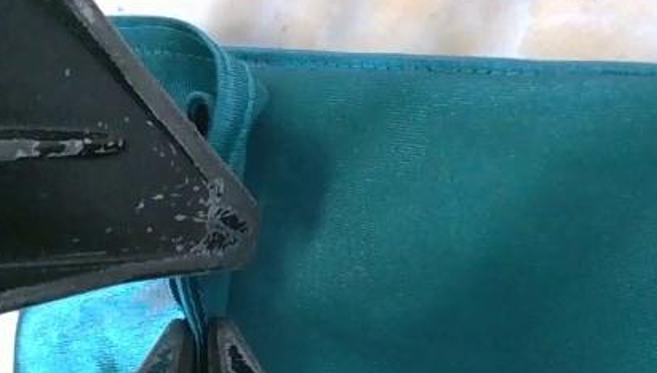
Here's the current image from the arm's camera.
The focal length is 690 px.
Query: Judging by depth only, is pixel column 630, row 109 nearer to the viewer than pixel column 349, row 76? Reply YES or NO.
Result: YES
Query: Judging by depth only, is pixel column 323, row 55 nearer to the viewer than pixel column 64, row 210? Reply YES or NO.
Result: NO
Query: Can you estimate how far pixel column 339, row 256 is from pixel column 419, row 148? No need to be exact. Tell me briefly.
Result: That's roughly 3 centimetres.
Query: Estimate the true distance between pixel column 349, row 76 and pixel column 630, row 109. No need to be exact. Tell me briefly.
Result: About 5 centimetres.
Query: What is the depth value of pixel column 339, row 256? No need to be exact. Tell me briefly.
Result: I'd say 15 centimetres.
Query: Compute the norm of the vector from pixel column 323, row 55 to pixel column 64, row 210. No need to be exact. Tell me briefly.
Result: Somewhere around 7 centimetres.
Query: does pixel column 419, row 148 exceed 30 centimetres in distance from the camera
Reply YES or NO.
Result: NO
